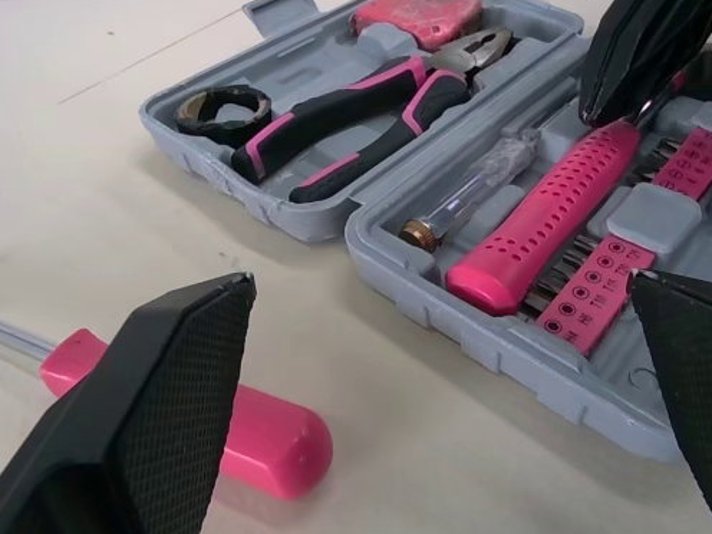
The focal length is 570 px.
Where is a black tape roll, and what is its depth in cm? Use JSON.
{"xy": [195, 114], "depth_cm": 25.4}
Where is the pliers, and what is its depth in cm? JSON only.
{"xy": [435, 81], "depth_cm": 24.5}
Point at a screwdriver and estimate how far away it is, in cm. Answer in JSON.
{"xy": [279, 442], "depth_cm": 13.6}
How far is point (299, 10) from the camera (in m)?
0.305
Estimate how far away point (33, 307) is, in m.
0.194
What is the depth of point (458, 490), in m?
0.145
